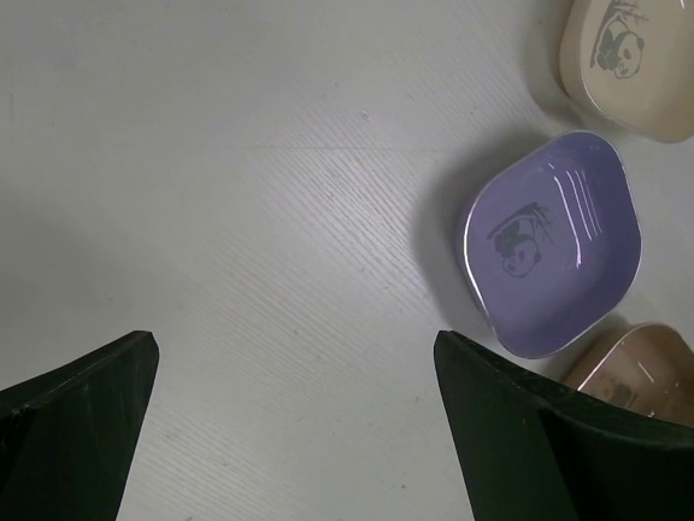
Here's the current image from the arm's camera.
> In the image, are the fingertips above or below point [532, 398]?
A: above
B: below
A
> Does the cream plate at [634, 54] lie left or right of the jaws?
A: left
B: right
B
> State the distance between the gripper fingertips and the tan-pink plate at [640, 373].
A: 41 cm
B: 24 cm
A
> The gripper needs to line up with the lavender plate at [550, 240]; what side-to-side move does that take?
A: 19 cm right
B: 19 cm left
A
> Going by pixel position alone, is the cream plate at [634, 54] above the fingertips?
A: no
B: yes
B
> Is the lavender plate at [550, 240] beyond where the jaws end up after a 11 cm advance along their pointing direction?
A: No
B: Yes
B
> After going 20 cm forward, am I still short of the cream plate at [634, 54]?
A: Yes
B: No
A
